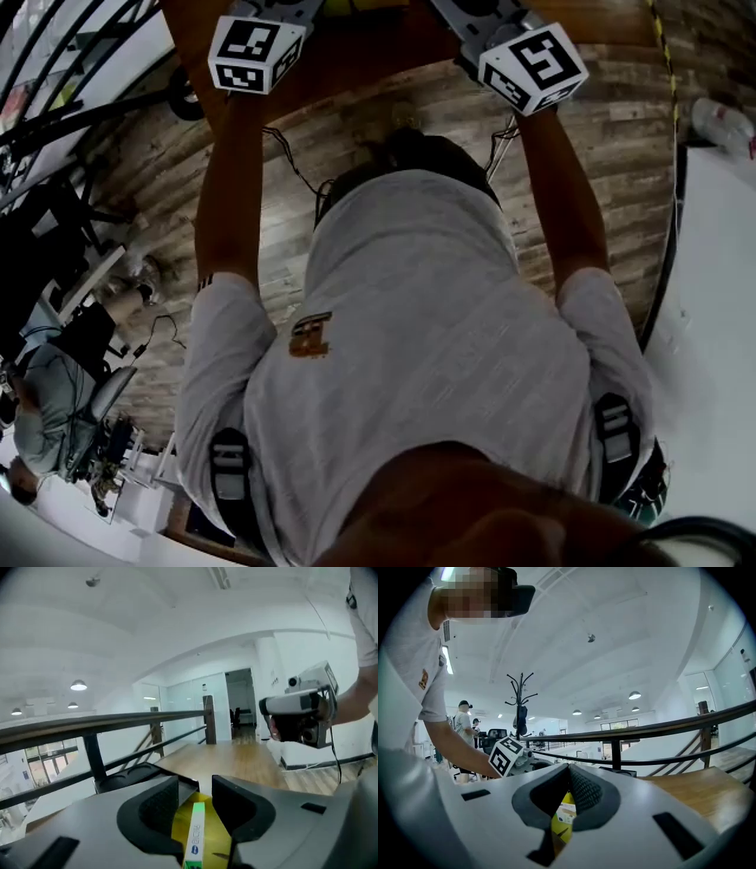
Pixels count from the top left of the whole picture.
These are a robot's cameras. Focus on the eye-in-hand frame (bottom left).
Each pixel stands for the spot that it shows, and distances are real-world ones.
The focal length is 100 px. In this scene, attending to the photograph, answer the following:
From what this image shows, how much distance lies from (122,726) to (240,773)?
50.6 cm

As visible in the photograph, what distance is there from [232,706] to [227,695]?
190.1 centimetres

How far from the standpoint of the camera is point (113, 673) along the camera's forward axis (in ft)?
7.161

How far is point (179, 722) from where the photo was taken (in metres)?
3.103

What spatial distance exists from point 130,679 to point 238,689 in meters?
3.729

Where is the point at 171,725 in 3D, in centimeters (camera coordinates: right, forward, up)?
(-55.6, 325.4, -23.7)

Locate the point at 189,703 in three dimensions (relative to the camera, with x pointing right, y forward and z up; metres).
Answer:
(0.008, 2.911, 0.408)

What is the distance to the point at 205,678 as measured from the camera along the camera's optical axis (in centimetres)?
261.4

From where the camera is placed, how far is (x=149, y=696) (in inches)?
109.03

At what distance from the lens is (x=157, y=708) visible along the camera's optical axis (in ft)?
5.969

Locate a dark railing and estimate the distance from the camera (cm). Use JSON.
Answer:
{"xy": [97, 725], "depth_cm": 31.2}

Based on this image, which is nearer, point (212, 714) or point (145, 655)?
point (212, 714)

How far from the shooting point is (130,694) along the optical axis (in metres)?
2.123

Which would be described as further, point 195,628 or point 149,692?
point 149,692

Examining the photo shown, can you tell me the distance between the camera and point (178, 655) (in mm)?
1391

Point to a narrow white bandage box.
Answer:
(195, 835)

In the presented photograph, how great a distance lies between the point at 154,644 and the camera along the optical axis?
1527 mm

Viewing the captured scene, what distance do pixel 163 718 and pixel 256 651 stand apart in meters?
2.615

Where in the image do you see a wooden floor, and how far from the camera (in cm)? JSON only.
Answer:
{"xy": [244, 757], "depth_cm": 43.7}

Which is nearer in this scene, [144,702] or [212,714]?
[212,714]
